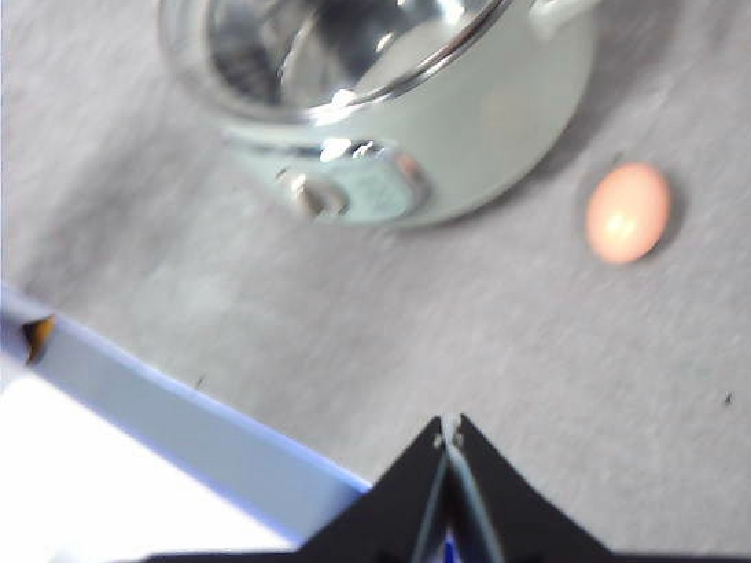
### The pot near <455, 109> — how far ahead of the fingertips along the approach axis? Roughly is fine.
Estimated 22cm.

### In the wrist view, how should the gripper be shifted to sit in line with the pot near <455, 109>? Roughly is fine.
Move 0cm to the right and 5cm up to align with the pot near <455, 109>.

